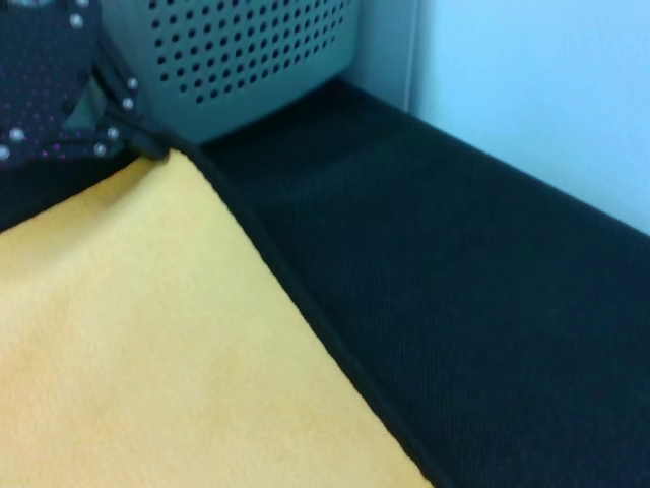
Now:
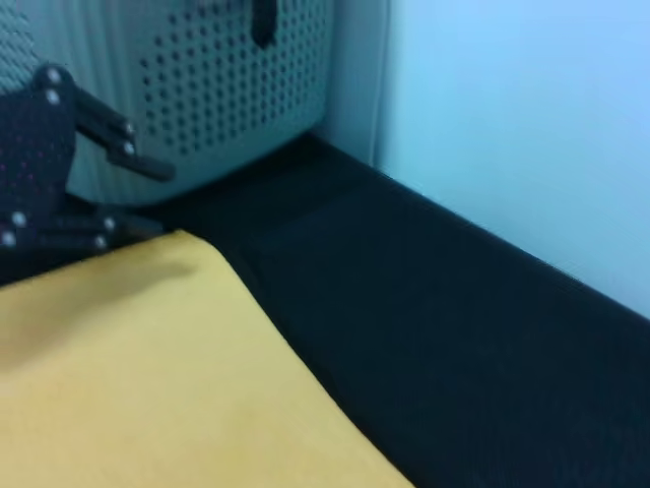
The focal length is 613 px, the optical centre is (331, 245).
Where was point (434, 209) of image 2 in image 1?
[475, 157]
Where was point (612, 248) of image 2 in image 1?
out of view
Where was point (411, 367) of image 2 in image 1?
[449, 331]
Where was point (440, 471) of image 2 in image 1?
[481, 446]
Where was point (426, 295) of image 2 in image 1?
[465, 251]
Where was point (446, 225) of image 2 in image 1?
[488, 174]
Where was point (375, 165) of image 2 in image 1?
[410, 111]
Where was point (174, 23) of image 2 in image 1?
out of view
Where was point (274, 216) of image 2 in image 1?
[300, 169]
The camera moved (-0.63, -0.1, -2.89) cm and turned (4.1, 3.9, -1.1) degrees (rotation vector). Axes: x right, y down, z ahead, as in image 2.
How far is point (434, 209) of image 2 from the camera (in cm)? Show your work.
Same point in image 1: (475, 157)
Lens distortion: small
Without the rotation = (475, 157) rotated by (-4.1, -3.9, 1.1) degrees = (432, 205)
Parallax in y = 205 - 209 = -4 px, too small to triangulate
Estimated depth ≈ 43.1 cm
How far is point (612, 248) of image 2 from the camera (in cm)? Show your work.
Same point in image 1: out of view, so can't triangulate
Estimated depth ≈ 39.9 cm
